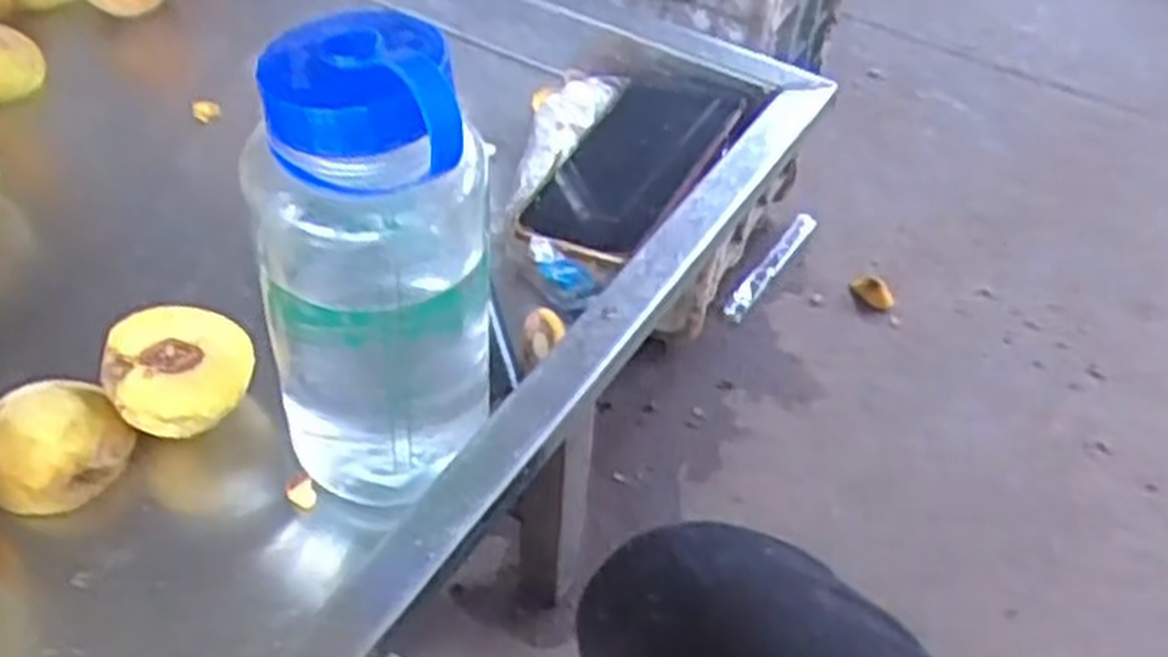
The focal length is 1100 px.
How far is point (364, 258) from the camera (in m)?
0.40
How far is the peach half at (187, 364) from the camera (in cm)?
51.2
